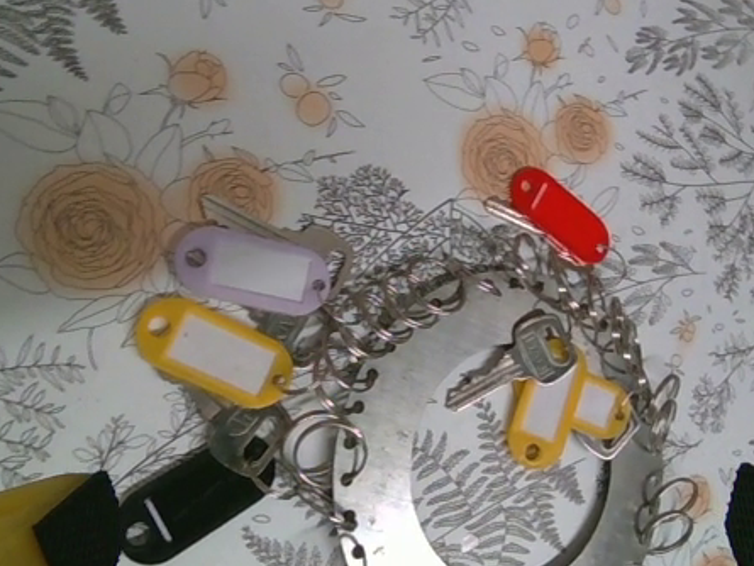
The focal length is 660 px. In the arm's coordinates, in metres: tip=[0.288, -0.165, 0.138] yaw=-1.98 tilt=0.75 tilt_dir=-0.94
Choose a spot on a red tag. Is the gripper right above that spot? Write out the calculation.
Red tag: pixel (543, 199)
Going straight down, the gripper lands at: (253, 437)
Gap right in the image ≈ 0.109 m
Gap up in the image ≈ 0.085 m
Image right, in the arm's axes = (cos(yaw), sin(yaw)) = (cos(-1.98), sin(-1.98)) = (-0.398, -0.917)
Image up, in the arm's axes = (-sin(yaw), cos(yaw)) = (0.917, -0.398)
Move = gap right × image right + gap up × image up = 0.109 × (-0.398, -0.917) + 0.085 × (0.917, -0.398) = (0.035, -0.134) m
New position = tip + move = (0.288, -0.165) + (0.035, -0.134) = (0.323, -0.299) m
Length of the move = √(0.035² + (-0.134)²) = 0.138 m
Lined up (within 0.02 m)? 0.138 ≥ 0.02, so no
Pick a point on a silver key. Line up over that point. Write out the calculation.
Silver key: pixel (534, 358)
Going straight down, the gripper lands at: (253, 437)
Gap right in the image ≈ 0.102 m
Gap up in the image ≈ 0.024 m
Image right, in the arm's axes = (cos(yaw), sin(yaw)) = (cos(-1.98), sin(-1.98)) = (-0.398, -0.917)
Image up, in the arm's axes = (-sin(yaw), cos(yaw)) = (0.917, -0.398)
Move = gap right × image right + gap up × image up = 0.102 × (-0.398, -0.917) + 0.024 × (0.917, -0.398) = (-0.019, -0.103) m
New position = tip + move = (0.288, -0.165) + (-0.019, -0.103) = (0.269, -0.268) m
Length of the move = √((-0.019)² + (-0.103)²) = 0.105 m
Already lined up (within 0.02 m)? 0.105 ≥ 0.02, so no
